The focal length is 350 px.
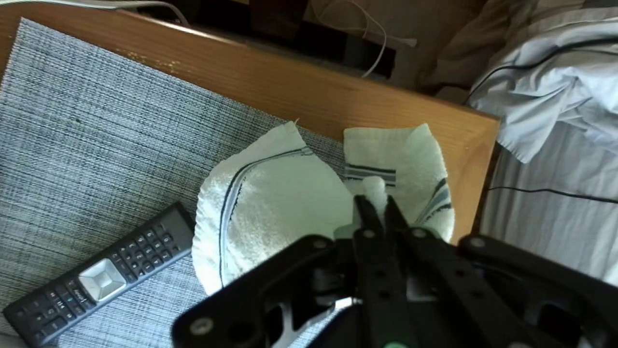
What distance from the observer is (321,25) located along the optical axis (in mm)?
905

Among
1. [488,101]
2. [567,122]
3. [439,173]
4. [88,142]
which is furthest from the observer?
[488,101]

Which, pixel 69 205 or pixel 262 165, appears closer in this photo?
pixel 262 165

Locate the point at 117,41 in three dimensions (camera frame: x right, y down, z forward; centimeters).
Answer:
(-19.2, -13.3, 35.1)

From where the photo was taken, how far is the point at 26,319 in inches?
13.29

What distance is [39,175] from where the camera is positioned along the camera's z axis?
13.92 inches

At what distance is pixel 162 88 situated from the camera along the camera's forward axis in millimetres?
358

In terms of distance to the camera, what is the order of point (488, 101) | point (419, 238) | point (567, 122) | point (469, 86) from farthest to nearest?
point (469, 86) > point (488, 101) > point (567, 122) > point (419, 238)

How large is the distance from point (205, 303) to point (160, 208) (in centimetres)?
30.7

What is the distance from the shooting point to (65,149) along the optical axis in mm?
354

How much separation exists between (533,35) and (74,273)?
0.685m

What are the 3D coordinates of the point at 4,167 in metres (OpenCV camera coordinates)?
(-0.302, -0.009, 0.349)

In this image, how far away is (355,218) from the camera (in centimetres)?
15.5

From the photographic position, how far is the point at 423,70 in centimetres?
104.7

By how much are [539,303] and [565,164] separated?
595 mm

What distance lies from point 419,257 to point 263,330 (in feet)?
0.179

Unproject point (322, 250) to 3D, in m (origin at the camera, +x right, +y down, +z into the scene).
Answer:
(0.004, 0.024, 0.117)

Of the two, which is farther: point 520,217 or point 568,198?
point 520,217

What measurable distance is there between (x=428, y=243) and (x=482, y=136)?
12.90 inches

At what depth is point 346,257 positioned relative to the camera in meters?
0.123

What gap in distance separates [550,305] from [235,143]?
0.319 metres

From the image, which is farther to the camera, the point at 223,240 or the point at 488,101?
the point at 488,101

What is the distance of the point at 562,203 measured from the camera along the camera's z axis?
579mm
